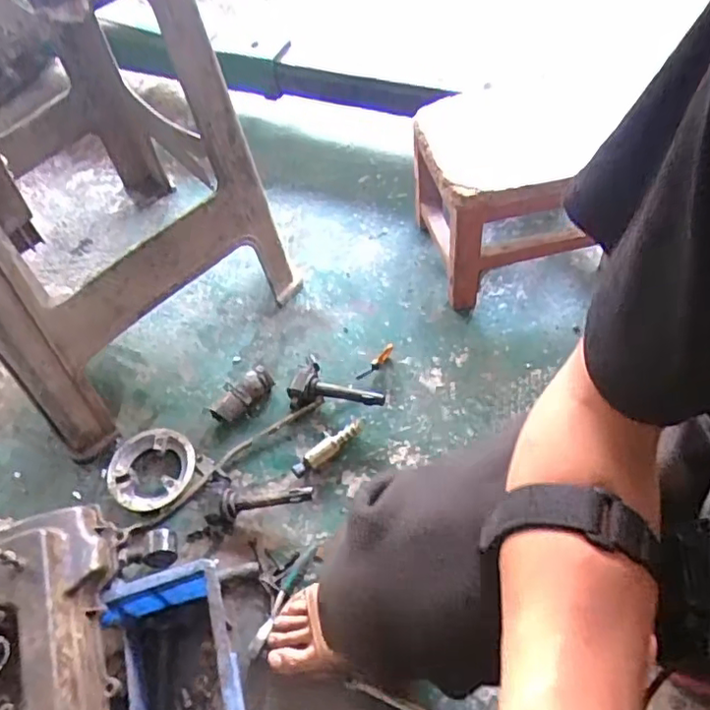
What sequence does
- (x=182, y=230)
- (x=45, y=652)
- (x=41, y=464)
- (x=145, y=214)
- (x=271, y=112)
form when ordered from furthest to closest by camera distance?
(x=271, y=112) → (x=145, y=214) → (x=41, y=464) → (x=182, y=230) → (x=45, y=652)

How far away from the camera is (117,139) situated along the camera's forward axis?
1.082 m

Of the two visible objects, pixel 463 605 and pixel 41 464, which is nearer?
pixel 463 605

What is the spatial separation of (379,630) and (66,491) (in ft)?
2.408

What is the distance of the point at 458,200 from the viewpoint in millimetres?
870

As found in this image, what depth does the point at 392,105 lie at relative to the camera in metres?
1.244

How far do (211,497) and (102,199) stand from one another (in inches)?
26.75

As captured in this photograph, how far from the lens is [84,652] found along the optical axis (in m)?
0.623

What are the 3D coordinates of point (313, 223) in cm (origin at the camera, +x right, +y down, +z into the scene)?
(-7.7, -24.3, 114.3)

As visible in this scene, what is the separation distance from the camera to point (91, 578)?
657 mm

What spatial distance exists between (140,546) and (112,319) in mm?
298

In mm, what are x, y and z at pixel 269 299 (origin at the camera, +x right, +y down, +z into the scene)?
(-143, -93, 1037)

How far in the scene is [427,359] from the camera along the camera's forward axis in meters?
0.966

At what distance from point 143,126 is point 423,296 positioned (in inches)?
21.32

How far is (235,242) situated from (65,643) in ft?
1.812

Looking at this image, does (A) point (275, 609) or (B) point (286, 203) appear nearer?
(A) point (275, 609)

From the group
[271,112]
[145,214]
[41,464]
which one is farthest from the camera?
[271,112]

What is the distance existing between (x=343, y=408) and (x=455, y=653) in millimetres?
613

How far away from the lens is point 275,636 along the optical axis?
0.709 metres

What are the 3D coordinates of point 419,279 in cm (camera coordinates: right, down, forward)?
(11.1, -12.9, 105.9)

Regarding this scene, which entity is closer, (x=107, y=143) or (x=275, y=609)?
(x=275, y=609)

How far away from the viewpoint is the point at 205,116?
2.457ft

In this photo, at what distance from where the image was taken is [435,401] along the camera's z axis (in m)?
0.918
